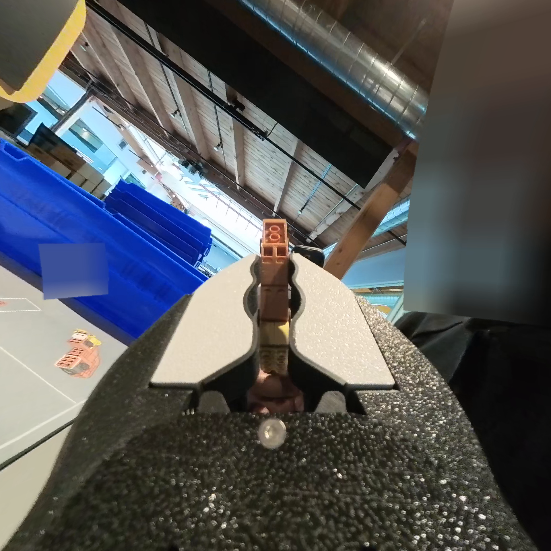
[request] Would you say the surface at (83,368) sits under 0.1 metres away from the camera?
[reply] No
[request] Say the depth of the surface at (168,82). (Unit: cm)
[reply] Around 444.3 centimetres
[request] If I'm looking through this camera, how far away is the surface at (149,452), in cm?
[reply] Around 4.6 centimetres
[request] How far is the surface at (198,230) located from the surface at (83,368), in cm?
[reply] Around 55.8 centimetres
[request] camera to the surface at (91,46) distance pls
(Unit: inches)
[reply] Around 178.2 inches
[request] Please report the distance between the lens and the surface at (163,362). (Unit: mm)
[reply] Around 67 millimetres
